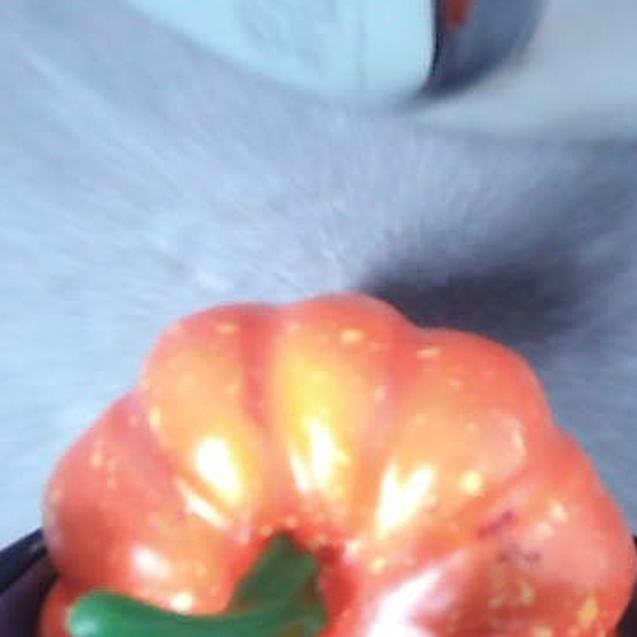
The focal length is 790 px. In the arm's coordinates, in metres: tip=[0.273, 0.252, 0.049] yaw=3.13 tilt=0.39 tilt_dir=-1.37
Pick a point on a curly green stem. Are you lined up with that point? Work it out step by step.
Curly green stem: pixel (205, 620)
Spot straight below the gripper: (331, 536)
Error right in the picture ≈ -0.008 m
Error up in the picture ≈ 0.002 m
Picture right, in the arm's axes = (cos(yaw), sin(yaw)) = (cos(3.13), sin(3.13)) = (-1.000, 0.012)
Picture up, in the arm's axes = (-sin(yaw), cos(yaw)) = (-0.012, -1.000)
Move = error right * picture right + error up * picture up = -0.008 * (-1.000, 0.012) + 0.002 * (-0.012, -1.000) = (0.008, -0.002) m
Target = tip + move = (0.273, 0.252) + (0.008, -0.002) = (0.281, 0.250) m
Distance to move = sqrt(0.008^2 + (-0.002)^2) = 0.008 m
Lined up (within 0.02 m)? 0.008 < 0.02, so yes
